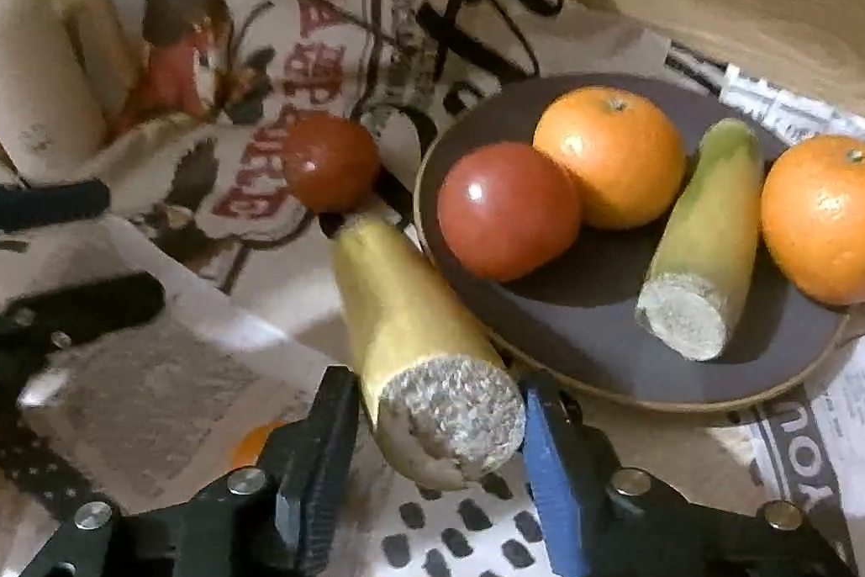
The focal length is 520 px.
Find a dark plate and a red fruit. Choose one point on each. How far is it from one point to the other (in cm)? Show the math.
Dark plate: pixel (566, 317), depth ~ 17.9 cm
Red fruit: pixel (506, 203), depth ~ 16.2 cm
Gap across the image ~ 4.5 cm
Depth gap = 17.9 - 16.2 = 1.7 cm
Distance = sqrt(gap across the image**2 + depth gap**2) = sqrt(4.5**2 + 1.7**2) = 4.8 cm
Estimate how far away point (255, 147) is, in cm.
27.4
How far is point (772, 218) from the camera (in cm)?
15.8
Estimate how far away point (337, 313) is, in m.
0.202
